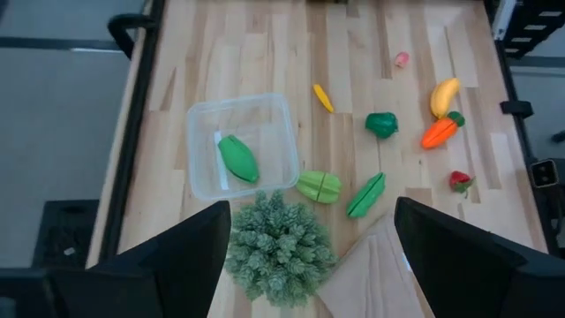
The width of the green pod @ (238, 157) is 5 cm.
The estimated length of the green pod @ (238, 157) is 9 cm.
The camera is separated from the red strawberry by 49 cm.
The distance of the green pod @ (238, 157) from the red strawberry @ (460, 179) is about 38 cm.
